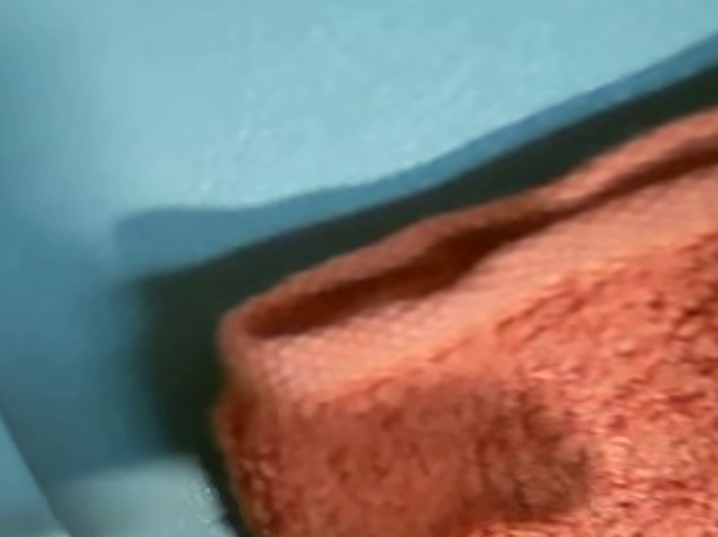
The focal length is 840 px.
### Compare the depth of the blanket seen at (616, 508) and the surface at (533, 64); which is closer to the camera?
surface at (533, 64)

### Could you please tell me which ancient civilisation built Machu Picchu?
The Inca

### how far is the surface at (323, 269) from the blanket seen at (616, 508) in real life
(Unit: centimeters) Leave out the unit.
5.9

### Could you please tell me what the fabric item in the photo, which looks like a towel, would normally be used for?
An item like that is normally used for drying or wiping things.

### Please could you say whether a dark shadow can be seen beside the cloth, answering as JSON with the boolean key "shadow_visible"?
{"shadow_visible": true}

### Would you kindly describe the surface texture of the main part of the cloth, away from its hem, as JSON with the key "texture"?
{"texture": "fuzzy and looped"}

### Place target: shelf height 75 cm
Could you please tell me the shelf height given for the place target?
The shelf height given for the place target is 75 cm.

